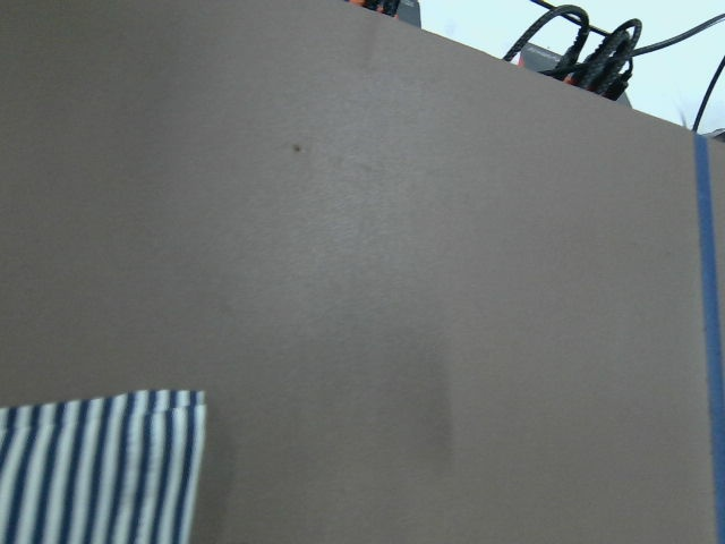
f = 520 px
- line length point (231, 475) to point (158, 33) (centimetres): 16.7
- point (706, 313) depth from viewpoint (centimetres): 26.2
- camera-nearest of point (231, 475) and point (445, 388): point (231, 475)
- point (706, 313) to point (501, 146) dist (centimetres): 13.5
